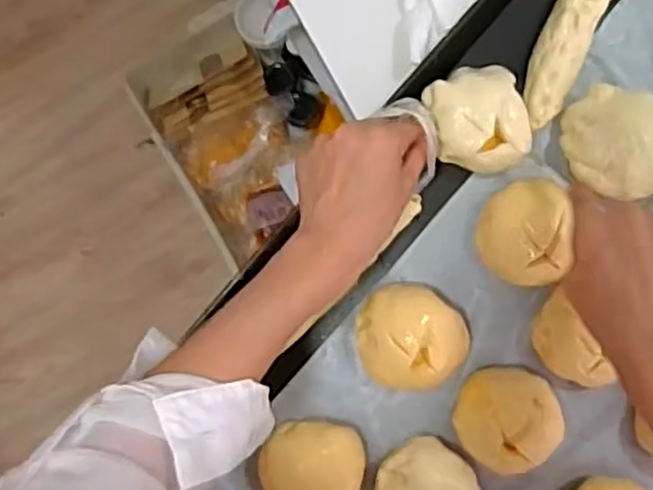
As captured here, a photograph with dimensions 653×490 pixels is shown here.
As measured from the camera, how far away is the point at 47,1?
57.21 inches

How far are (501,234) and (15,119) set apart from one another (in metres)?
1.199

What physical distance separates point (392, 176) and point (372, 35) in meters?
0.142

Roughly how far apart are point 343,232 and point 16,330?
1.172 metres

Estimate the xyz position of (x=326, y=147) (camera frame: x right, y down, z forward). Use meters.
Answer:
(0.001, -0.063, 0.467)

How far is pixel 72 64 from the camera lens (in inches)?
56.38

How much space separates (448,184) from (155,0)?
42.41 inches

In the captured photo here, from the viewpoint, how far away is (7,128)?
143.9 cm

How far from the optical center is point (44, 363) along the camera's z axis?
1.454 meters

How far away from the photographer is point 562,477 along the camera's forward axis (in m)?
0.527

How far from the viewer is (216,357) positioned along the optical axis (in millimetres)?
441

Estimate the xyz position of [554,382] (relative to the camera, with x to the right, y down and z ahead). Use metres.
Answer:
(0.167, 0.100, 0.520)

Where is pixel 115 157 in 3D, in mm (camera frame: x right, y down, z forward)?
(-400, -169, 1427)

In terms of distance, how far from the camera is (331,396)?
54.6 cm

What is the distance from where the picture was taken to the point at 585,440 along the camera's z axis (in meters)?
0.518

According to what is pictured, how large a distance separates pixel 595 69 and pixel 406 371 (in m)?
0.259

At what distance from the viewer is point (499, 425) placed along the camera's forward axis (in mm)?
492

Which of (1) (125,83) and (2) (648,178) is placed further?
(1) (125,83)

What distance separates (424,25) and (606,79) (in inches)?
5.44
